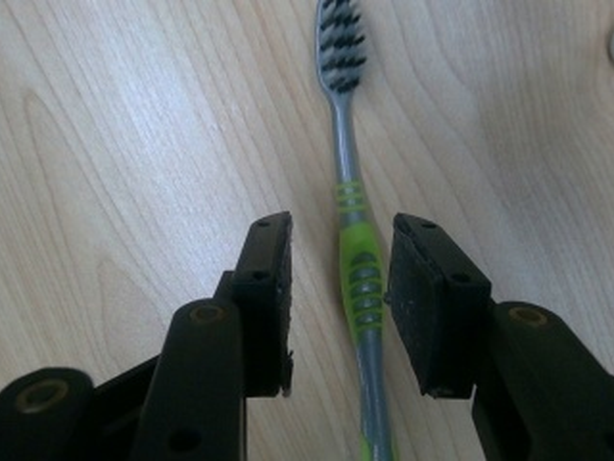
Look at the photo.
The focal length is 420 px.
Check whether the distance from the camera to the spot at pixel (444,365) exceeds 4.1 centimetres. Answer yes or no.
yes
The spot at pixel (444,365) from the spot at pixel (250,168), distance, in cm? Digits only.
8.5
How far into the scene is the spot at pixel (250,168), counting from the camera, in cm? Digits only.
13.4
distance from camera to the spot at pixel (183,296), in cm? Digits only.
14.1
